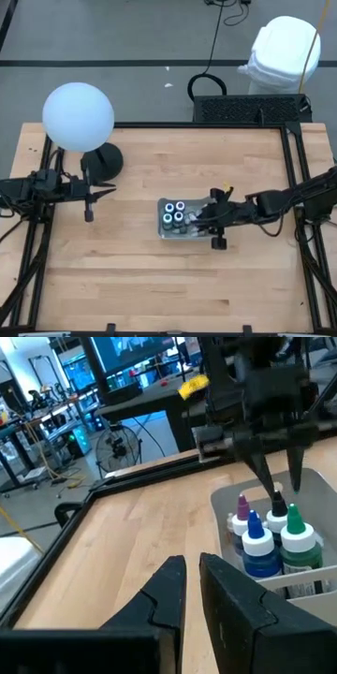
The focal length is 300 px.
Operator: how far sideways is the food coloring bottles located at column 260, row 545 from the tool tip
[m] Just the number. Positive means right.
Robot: 0.076
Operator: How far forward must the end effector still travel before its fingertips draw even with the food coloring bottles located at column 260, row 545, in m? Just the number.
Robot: 0.142
